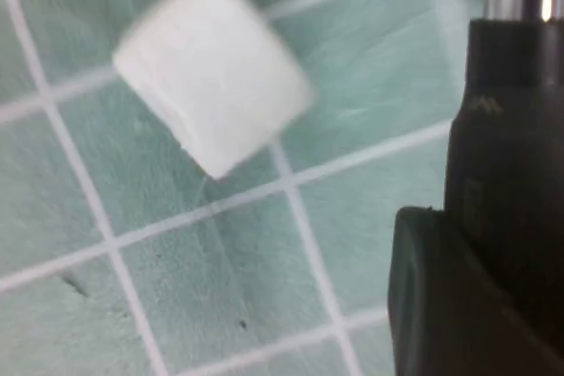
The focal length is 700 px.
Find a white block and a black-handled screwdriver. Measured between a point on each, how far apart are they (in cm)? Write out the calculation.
White block: at (212, 80), depth ≈ 13.7 cm
Black-handled screwdriver: at (525, 155), depth ≈ 10.3 cm
Difference in the image plane ≈ 4.9 cm
Depth difference = 13.7 - 10.3 = 3.4 cm
Distance = √(difference in the image plane² + depth difference²) = √(4.9² + 3.4²) = 6.0 cm
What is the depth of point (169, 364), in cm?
18.8
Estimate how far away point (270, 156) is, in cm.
17.7
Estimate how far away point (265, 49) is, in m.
0.135
